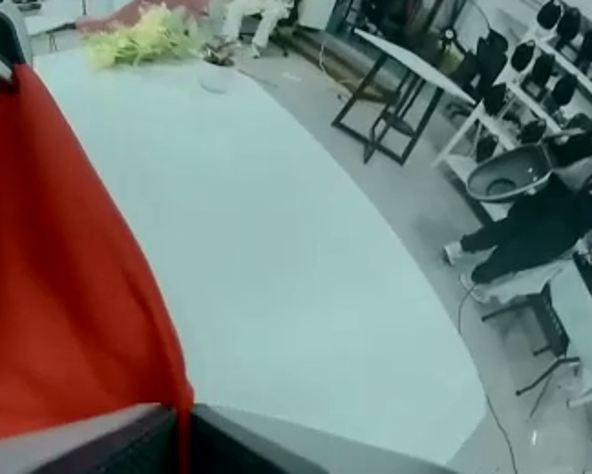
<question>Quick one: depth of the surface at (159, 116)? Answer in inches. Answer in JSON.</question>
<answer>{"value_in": 12.8}</answer>
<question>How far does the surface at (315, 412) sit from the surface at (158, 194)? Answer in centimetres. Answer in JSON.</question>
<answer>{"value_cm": 23.5}</answer>
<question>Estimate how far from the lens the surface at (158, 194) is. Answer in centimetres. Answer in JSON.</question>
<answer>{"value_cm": 24.5}</answer>
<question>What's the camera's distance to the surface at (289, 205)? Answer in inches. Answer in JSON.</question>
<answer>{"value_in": 12.1}</answer>
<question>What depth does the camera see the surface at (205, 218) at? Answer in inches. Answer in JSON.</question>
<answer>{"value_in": 9.9}</answer>
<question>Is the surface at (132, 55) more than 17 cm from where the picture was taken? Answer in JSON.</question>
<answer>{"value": true}</answer>
